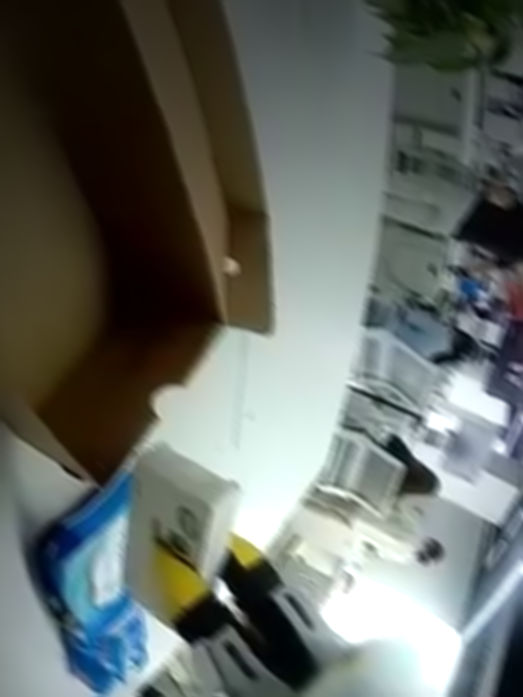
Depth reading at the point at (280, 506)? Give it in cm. ~101 centimetres
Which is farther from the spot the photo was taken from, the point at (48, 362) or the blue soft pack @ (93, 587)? the blue soft pack @ (93, 587)
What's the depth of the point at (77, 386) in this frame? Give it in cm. ~33 centimetres
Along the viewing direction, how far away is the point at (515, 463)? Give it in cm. ~539 centimetres
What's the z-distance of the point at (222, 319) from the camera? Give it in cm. ~35 centimetres
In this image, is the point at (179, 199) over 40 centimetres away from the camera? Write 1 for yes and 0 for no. 0
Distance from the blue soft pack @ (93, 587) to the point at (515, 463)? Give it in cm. ~620 centimetres
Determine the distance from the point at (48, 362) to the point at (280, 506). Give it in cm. ~80 centimetres
